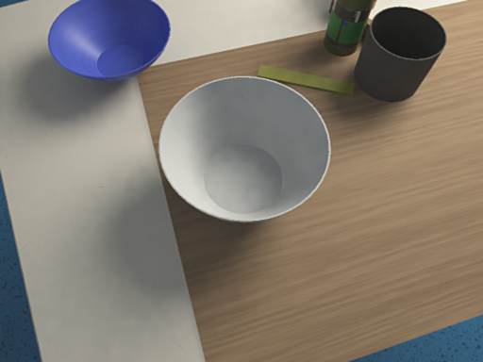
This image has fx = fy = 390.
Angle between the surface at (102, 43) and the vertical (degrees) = 46
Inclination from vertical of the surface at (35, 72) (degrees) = 90
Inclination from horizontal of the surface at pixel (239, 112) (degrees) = 62
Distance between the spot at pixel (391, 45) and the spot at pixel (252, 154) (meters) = 0.261
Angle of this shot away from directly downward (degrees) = 28
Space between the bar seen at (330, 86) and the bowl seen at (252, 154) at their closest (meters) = 0.095
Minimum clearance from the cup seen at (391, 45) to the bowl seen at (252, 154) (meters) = 0.125
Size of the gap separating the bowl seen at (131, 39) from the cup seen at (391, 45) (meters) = 0.246
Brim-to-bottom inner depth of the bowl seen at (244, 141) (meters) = 0.077
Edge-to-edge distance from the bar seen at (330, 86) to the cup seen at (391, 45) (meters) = 0.006
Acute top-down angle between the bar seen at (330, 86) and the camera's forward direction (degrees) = 78
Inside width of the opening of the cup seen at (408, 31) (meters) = 0.089
